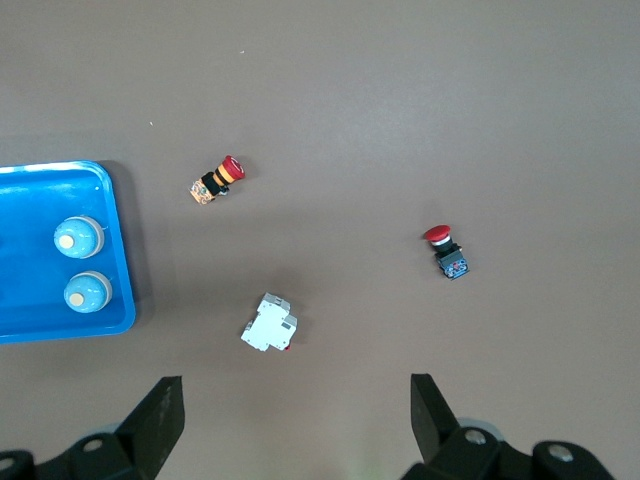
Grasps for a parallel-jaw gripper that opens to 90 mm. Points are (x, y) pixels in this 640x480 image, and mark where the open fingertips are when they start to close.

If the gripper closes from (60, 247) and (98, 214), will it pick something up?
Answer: Yes

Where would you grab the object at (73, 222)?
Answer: [[72, 210], [95, 261]]

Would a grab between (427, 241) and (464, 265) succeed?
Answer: No

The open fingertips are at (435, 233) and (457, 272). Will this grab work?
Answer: No

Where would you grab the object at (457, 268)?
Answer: [[428, 259], [462, 242]]

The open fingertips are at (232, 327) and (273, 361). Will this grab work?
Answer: No

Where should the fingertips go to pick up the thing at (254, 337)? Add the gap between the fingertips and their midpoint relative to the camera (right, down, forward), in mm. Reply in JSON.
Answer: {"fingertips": [[252, 309], [297, 335]], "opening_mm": 83, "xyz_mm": [-75, 128, 614]}

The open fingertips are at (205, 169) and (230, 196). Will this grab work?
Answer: Yes

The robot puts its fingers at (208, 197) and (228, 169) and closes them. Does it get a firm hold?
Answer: No

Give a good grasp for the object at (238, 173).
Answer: [[207, 165], [233, 197]]

